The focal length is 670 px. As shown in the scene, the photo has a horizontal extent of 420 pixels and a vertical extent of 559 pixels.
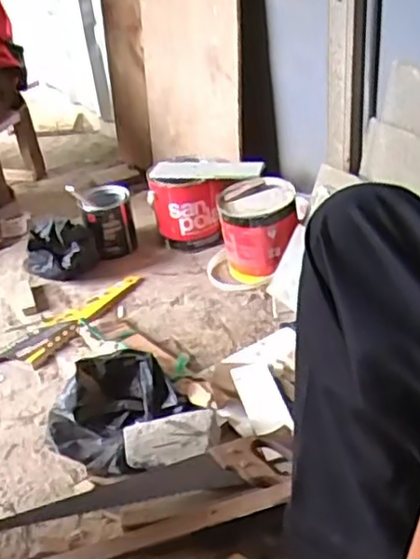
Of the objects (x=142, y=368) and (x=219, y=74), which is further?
(x=219, y=74)

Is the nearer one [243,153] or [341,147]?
[341,147]

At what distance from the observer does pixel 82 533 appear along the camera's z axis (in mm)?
891

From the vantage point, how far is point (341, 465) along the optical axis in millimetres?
585

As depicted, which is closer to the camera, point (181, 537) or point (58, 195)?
point (181, 537)

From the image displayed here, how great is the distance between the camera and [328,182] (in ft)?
4.113

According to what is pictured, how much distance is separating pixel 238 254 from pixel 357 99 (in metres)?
0.362

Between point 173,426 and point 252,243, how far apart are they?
465 mm

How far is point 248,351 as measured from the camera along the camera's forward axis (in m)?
1.167

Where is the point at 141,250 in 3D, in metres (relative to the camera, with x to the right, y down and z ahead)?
(-0.149, -0.062, 1.489)

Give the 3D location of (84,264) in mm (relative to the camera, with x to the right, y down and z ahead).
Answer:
(-253, -29, 1384)

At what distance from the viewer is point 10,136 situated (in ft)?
6.177

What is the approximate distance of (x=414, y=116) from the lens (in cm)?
111.3

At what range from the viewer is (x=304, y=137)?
150.8 cm

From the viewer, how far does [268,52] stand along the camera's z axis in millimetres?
1522

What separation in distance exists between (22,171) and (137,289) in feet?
2.667

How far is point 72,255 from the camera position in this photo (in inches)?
52.45

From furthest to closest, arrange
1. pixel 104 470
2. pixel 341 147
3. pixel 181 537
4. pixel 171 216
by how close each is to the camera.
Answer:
pixel 171 216, pixel 341 147, pixel 104 470, pixel 181 537

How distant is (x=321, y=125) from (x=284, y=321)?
0.532 metres

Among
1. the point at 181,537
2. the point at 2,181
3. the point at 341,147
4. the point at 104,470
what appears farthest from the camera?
the point at 2,181

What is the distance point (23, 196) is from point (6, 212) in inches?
3.71

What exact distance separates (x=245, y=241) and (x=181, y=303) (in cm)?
17.2

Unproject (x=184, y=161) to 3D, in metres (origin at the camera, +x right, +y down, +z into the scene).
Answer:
(-0.052, -0.253, 1.464)
